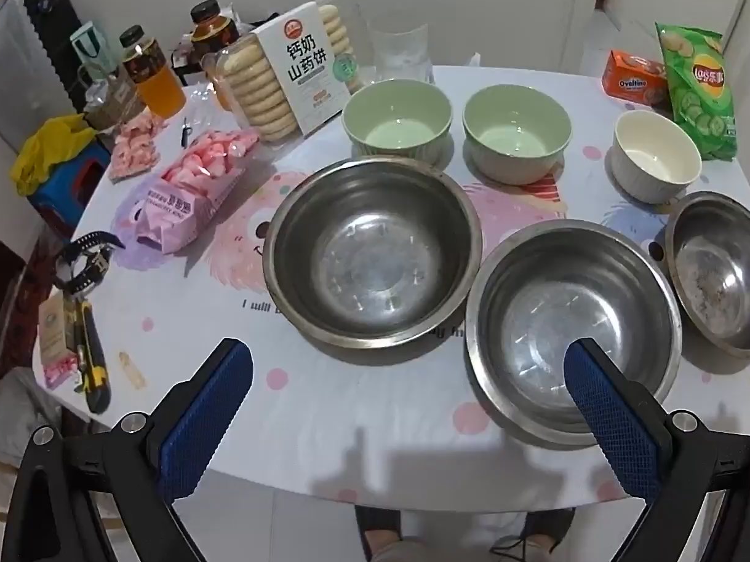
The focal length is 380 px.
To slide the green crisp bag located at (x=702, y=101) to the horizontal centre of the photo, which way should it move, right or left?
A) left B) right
A
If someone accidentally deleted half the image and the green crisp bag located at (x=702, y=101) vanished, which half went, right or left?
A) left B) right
B
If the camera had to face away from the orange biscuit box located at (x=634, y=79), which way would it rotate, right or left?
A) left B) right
A
